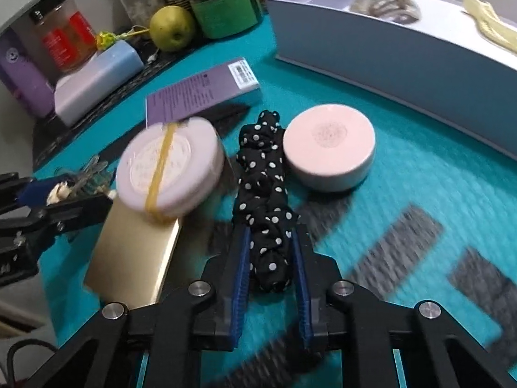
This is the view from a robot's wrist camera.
**Question:** Which direction, left or right, in the image should the brown hair clip be carried to place it onto the black polka-dot scrunchie?
**Answer:** left

**Question:** Was the camera aimed too far left to have the brown hair clip centred?
**Answer:** yes

**Question:** Would nudging the cream comb rightward in the camera's view give it more room from the black polka-dot scrunchie?
**Answer:** yes

**Question:** Which half of the photo could be discarded by mistake without losing the part of the open lilac box at (412, 72), right or left?
**Answer:** left

**Question:** In pixel coordinates where y counts downward from the top row, which of the black polka-dot scrunchie or the cream comb has the larger y value?
**Answer:** the black polka-dot scrunchie

**Question:** If I pad the canvas so the gold box at (135, 258) ends up centred, which side needs the extra padding, left or right?
**Answer:** left

